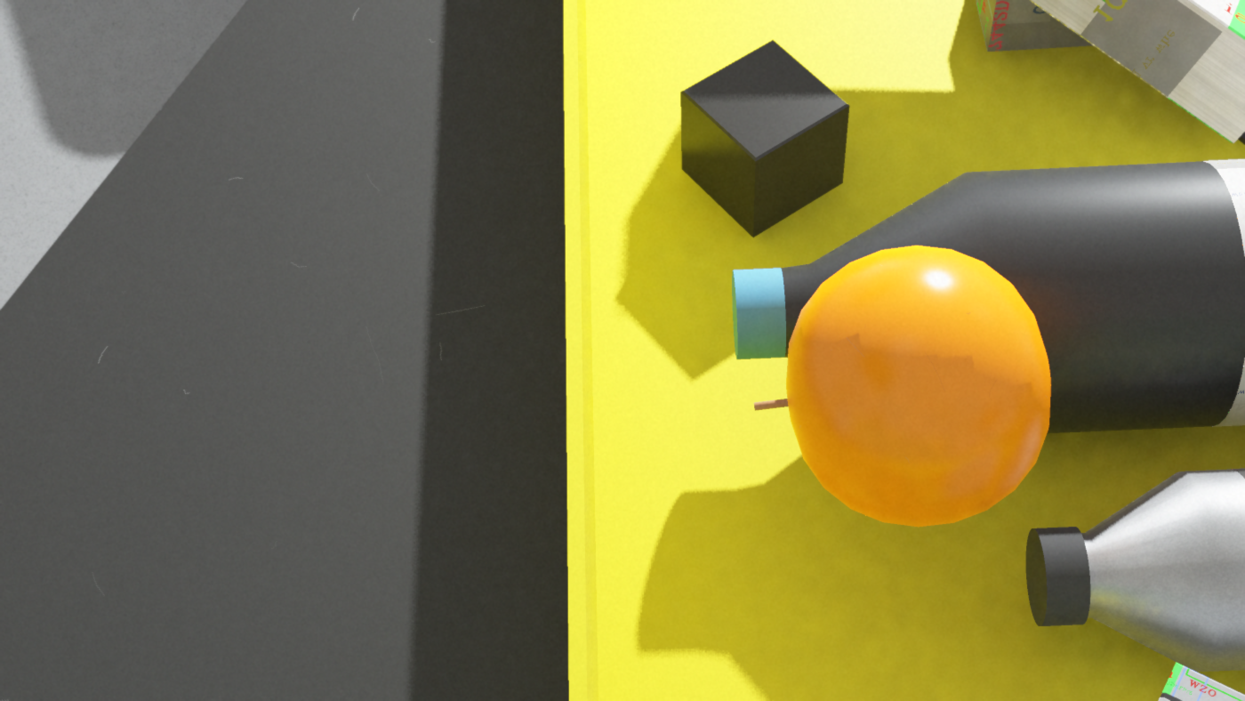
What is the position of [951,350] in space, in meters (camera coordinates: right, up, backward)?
(0.089, 0.000, -0.484)

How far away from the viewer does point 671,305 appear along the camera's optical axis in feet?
2.148

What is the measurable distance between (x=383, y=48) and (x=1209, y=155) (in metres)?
0.335

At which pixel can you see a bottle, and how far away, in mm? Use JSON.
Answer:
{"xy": [1087, 278], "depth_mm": 550}

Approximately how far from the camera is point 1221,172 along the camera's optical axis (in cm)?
57.2

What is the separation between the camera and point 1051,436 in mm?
614

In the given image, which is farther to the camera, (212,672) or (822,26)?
(822,26)

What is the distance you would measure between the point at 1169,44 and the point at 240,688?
404 millimetres

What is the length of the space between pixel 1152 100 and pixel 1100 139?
3.1 cm

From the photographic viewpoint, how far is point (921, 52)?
727 millimetres

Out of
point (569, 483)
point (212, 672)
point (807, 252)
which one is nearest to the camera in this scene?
point (569, 483)

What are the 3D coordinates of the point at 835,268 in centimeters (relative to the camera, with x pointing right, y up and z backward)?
(6.9, 2.7, -58.1)

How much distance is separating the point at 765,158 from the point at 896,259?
14.1cm

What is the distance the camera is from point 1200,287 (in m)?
0.549

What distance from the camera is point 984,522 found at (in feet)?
1.953

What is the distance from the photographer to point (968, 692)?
0.559m

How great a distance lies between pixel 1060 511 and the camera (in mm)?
597

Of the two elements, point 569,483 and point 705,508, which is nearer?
point 569,483
